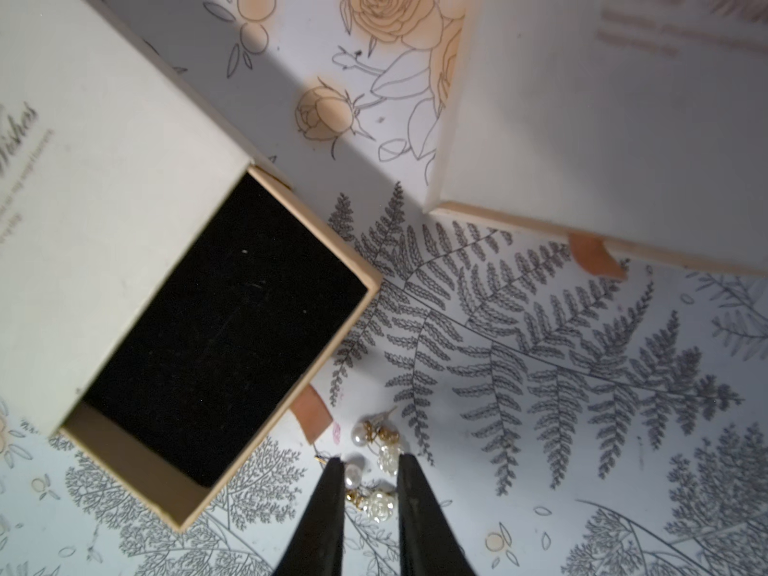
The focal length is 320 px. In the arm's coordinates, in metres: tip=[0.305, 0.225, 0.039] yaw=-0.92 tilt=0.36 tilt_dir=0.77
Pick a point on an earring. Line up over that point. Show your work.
Earring: at (368, 433)
Where the gripper would land: (373, 427)
Offset right in the picture ≈ -0.003 m
Offset up in the picture ≈ -0.002 m
Picture right, in the arm's axes = (cos(yaw), sin(yaw)) = (cos(-0.92), sin(-0.92)) = (0.606, -0.796)
Picture up, in the arm's axes = (-sin(yaw), cos(yaw)) = (0.796, 0.606)
Move = offset right * picture right + offset up * picture up = -0.003 * (0.606, -0.796) + (-0.002) * (0.796, 0.606) = (-0.003, 0.001) m
Target = tip + move = (0.305, 0.225) + (-0.003, 0.001) = (0.302, 0.226) m
Distance to move = sqrt((-0.003)^2 + 0.001^2) = 0.003 m
Lined up to begin with (within 0.02 m)? 0.003 < 0.02, so yes
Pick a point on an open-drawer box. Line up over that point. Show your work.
Open-drawer box: at (125, 277)
Where the gripper would land: (373, 427)
Offset right in the picture ≈ -0.063 m
Offset up in the picture ≈ 0.054 m
Picture right, in the arm's axes = (cos(yaw), sin(yaw)) = (cos(-0.92), sin(-0.92)) = (0.606, -0.796)
Picture up, in the arm's axes = (-sin(yaw), cos(yaw)) = (0.796, 0.606)
Move = offset right * picture right + offset up * picture up = -0.063 * (0.606, -0.796) + 0.054 * (0.796, 0.606) = (0.005, 0.083) m
Target = tip + move = (0.305, 0.225) + (0.005, 0.083) = (0.310, 0.308) m
Distance to move = sqrt(0.005^2 + 0.083^2) = 0.083 m
Lined up to begin with (within 0.02 m)? 0.083 >= 0.02, so no
